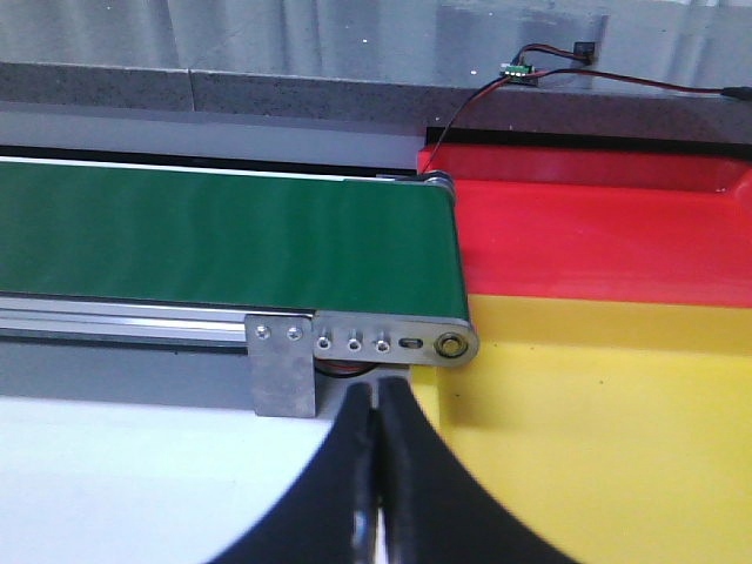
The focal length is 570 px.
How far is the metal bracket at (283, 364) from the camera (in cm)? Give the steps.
Physical size: about 3.3 cm
Edges: (250, 366), (313, 364)
Size in the image = sqrt((313 - 250)^2 + (366 - 364)^2) = 63 px
Distance from the camera = focal length * physical size / size in the image = 570 * 3.3 / 63 = 29.9 cm
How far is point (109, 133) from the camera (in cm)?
58.7
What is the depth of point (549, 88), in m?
0.508
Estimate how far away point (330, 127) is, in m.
0.560
